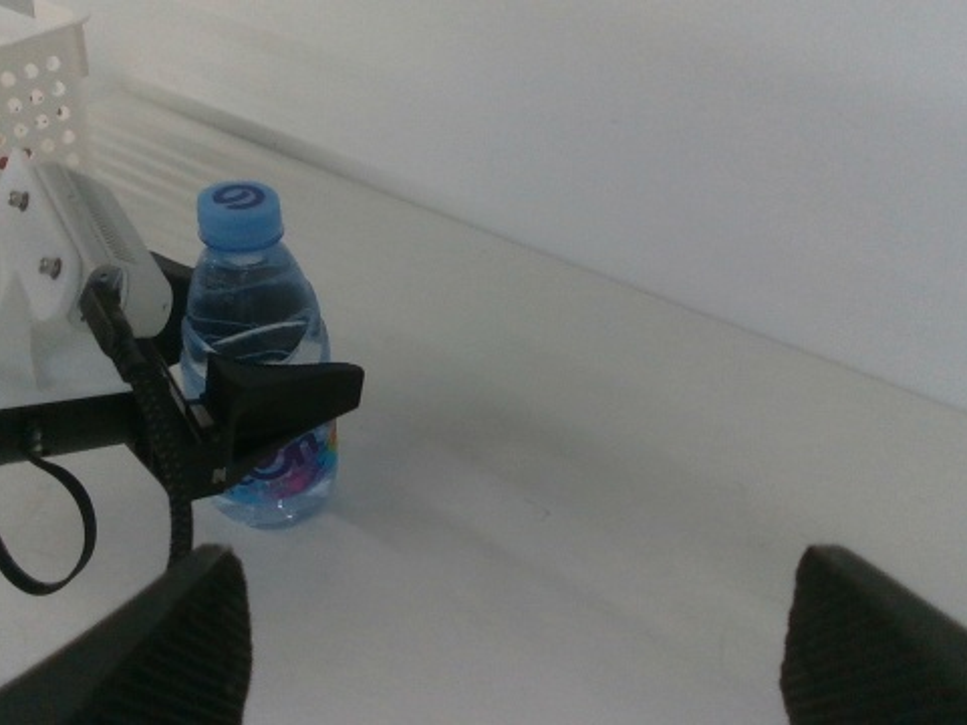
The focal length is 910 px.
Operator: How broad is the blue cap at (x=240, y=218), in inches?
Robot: 1.2
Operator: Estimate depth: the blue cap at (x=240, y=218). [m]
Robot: 0.345
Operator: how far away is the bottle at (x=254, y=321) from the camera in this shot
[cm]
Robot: 36.3
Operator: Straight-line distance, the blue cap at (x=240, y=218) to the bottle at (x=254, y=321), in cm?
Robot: 4.2
